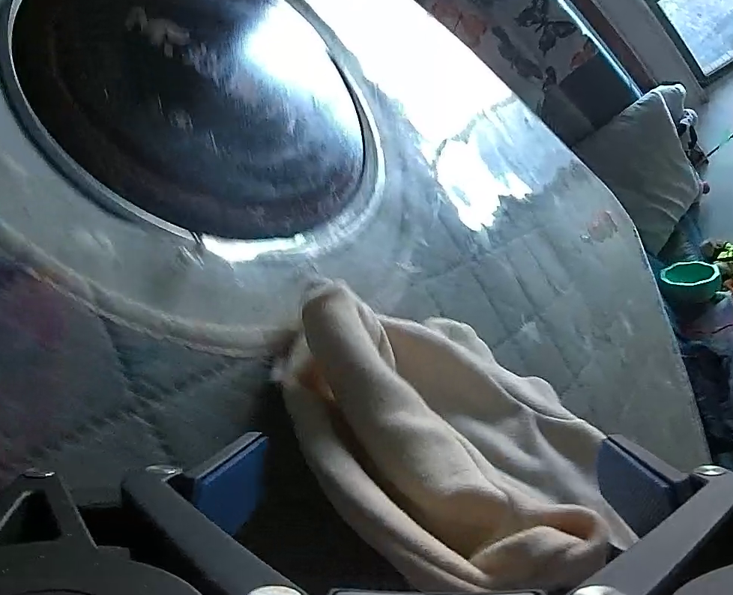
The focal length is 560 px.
What's the 3D distance pixel (699, 324) to pixel (306, 403)?
Approximately 214.4cm.
How far is pixel (375, 512) located from pixel (642, 71)?
Somewhere around 292.8cm.
In this picture, how far from the camera is pixel (195, 237)?
Around 21.3cm.
Pick the farther one: pixel (306, 403) or pixel (447, 48).
Farther: pixel (447, 48)
Which is farther away in this picture, pixel (699, 324) or pixel (375, 512)?
Pixel (699, 324) is more distant.
Is pixel (273, 593) nearer to the point the photo was taken from than pixel (642, 71)?
yep
